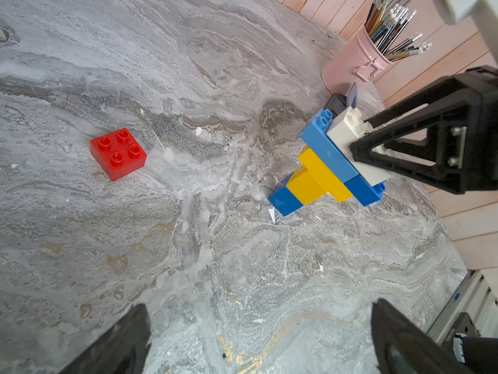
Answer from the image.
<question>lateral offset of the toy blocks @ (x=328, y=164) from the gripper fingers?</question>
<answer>6.3 cm right, approximately.</answer>
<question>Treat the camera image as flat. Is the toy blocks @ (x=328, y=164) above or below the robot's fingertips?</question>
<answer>The toy blocks @ (x=328, y=164) appears above the robot's fingertips in the camera image.</answer>
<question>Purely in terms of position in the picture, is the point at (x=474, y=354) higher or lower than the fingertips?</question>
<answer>In the picture, the point at (x=474, y=354) appears lower than the fingertips.</answer>
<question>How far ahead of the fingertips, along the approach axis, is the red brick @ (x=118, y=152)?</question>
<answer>11.7 cm more.</answer>
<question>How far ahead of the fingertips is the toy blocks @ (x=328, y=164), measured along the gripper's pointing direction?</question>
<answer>13.1 cm from the fingertips.</answer>
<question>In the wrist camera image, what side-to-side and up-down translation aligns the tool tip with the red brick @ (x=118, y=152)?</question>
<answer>Shift 11.9 cm left and 2.3 cm up.</answer>
